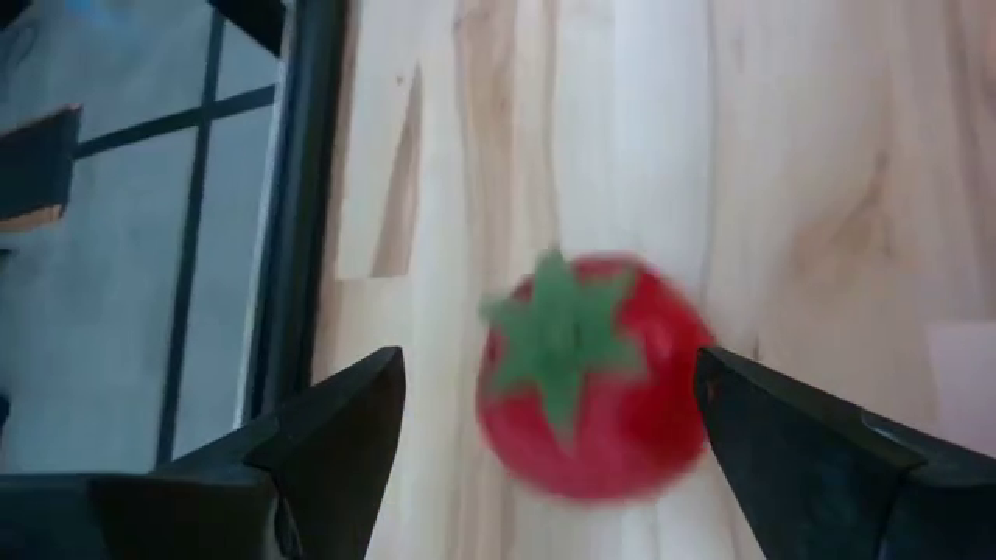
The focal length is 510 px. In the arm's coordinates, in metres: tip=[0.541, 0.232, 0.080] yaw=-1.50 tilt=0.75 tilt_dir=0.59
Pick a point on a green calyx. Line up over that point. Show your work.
Green calyx: pixel (562, 343)
Going straight down, the gripper lands at: (568, 379)
Gap right in the image ≈ -0.001 m
Gap up in the image ≈ 0.009 m
Image right, in the arm's axes = (cos(yaw), sin(yaw)) = (cos(-1.50), sin(-1.50)) = (0.071, -0.997)
Image up, in the arm's axes = (-sin(yaw), cos(yaw)) = (0.997, 0.071)
Move = gap right × image right + gap up × image up = -0.001 × (0.071, -0.997) + 0.009 × (0.997, 0.071) = (0.009, 0.002) m
Target = tip + move = (0.541, 0.232) + (0.009, 0.002) = (0.550, 0.234) m
Distance to move = √(0.009² + 0.002²) = 0.009 m
Lined up before moving (within 0.02 m)? 0.009 < 0.02, so yes
